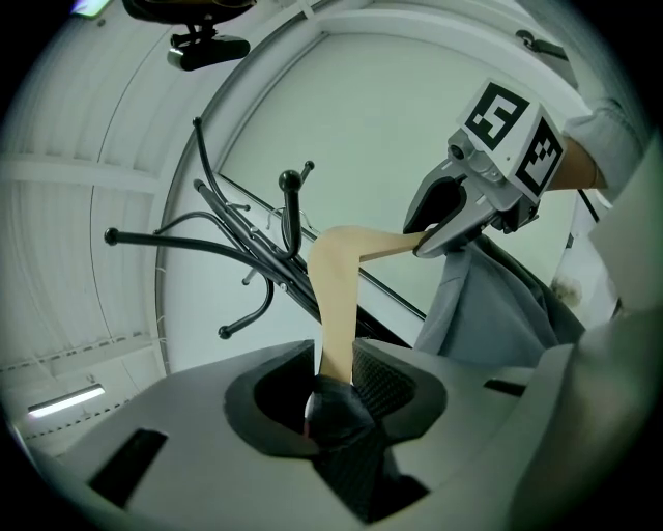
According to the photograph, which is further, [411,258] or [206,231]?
[206,231]

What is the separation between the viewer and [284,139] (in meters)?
0.721

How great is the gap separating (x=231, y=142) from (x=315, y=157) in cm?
76.1

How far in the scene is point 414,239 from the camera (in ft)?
0.557

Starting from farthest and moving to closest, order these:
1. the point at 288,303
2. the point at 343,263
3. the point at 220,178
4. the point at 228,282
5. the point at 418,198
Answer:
the point at 220,178
the point at 228,282
the point at 288,303
the point at 418,198
the point at 343,263

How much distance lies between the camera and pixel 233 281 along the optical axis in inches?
24.85

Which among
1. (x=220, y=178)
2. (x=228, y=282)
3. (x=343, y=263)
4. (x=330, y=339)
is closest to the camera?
(x=330, y=339)

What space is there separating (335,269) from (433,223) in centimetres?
16.7

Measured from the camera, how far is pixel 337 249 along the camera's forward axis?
13.5cm

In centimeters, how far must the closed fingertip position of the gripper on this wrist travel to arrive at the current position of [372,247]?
8.4

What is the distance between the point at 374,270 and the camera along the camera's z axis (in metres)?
0.624

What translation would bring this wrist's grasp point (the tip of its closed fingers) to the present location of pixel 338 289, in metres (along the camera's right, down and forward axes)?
(-0.003, -0.035, 0.010)

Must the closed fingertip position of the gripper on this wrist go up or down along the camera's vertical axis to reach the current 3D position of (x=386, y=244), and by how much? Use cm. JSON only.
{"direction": "up", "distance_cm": 7.5}

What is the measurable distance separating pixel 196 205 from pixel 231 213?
0.893m

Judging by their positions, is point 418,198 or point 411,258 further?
point 411,258

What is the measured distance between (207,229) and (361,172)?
83.4 cm

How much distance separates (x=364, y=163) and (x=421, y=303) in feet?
2.079

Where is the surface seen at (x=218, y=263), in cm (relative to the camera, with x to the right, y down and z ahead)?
(-56.1, -0.9, 67.3)

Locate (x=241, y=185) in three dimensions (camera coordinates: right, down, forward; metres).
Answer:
(-0.564, -0.507, 0.839)

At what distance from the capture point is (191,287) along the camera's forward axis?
2.663ft

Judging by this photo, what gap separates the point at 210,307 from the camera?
0.733 meters

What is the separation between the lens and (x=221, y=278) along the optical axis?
2.192ft

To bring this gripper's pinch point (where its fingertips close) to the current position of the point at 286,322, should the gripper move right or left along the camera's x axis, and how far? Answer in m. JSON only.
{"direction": "left", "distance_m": 0.174}

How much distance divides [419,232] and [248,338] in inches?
30.09

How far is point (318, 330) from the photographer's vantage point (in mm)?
498

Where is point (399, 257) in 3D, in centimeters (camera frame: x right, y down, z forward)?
(26.8, -3.2, 59.0)

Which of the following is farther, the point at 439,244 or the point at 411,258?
the point at 411,258
